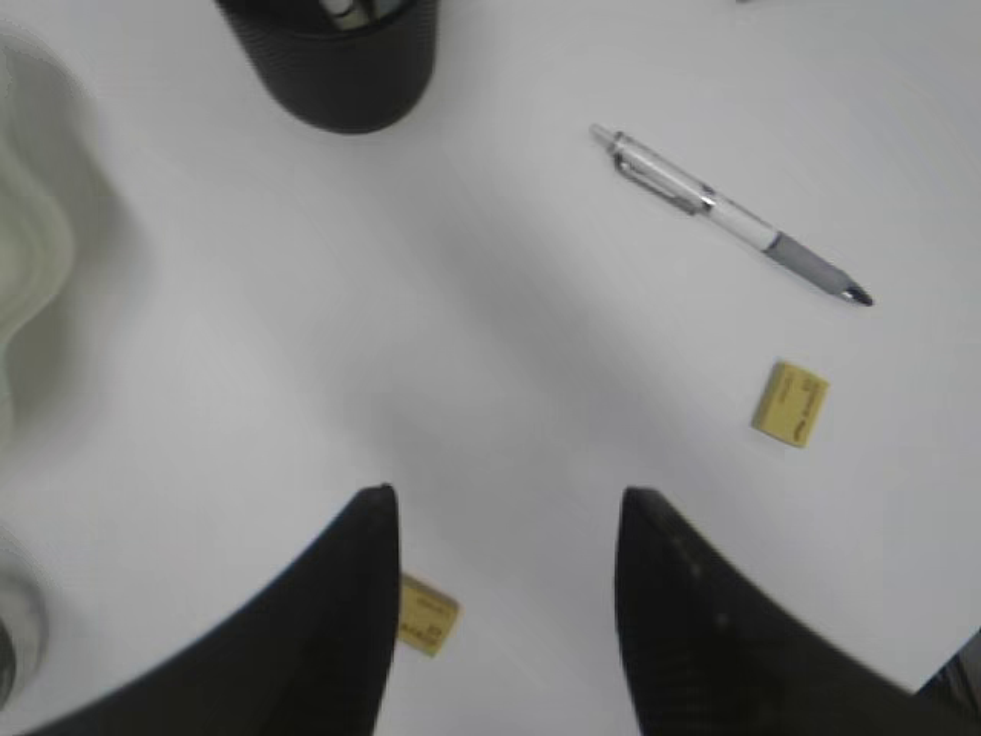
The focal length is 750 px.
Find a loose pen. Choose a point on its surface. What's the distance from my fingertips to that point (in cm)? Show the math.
Where the fingertips would meet: pixel (508, 563), depth: about 12.0 cm
Loose pen: pixel (734, 223), depth: about 33.6 cm
Ahead = object depth - fingertip depth = 33.6 - 12.0 = 21.6 cm
Right of the fingertips: about 10.6 cm
Down from the fingertips: about -8.8 cm
Total distance = sqrt(ahead^2 + right^2 + down^2) = sqrt(21.6^2 + 10.6^2 + (-8.8)^2) = 25.6 cm
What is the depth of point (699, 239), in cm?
33.5
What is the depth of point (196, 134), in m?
0.311
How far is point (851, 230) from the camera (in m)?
0.343
